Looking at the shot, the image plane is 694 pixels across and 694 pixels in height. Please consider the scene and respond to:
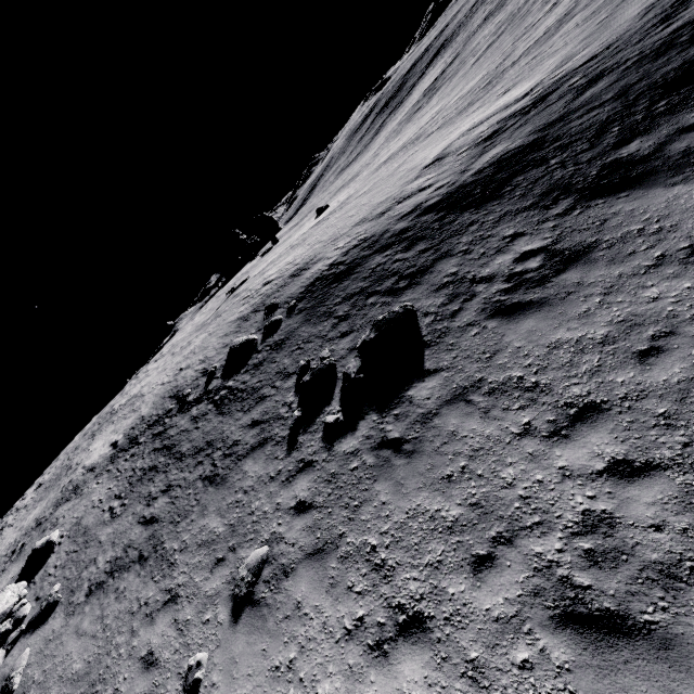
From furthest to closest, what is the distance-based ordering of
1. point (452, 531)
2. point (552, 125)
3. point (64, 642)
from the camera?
1. point (552, 125)
2. point (64, 642)
3. point (452, 531)

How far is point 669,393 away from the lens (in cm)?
500

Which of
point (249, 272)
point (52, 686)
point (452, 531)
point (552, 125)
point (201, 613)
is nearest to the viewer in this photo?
point (452, 531)

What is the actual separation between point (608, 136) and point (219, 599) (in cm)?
1531

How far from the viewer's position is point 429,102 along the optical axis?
4041 cm

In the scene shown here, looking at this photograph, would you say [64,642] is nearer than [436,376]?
No

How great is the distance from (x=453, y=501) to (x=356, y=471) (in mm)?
2322

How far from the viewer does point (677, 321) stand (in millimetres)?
5559

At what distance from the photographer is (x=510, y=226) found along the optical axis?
1016cm

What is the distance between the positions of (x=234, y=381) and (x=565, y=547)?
1254 centimetres

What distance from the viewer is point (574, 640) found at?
393 cm

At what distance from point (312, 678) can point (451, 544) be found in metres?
2.87

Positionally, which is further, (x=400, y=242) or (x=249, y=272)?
(x=249, y=272)

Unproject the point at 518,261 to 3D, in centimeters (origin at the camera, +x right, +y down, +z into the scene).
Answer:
(439, -218, 887)

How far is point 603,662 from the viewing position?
3.69m

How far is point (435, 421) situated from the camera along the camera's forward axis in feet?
23.6

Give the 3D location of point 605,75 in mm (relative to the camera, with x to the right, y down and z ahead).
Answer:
(8979, -9430, 12047)

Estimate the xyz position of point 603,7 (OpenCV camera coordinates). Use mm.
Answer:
(12252, -16241, 16578)

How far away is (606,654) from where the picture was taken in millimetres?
3715

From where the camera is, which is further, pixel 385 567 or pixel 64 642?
pixel 64 642

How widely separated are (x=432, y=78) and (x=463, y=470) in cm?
6433

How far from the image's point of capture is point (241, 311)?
2106 cm

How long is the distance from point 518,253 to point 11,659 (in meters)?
17.5
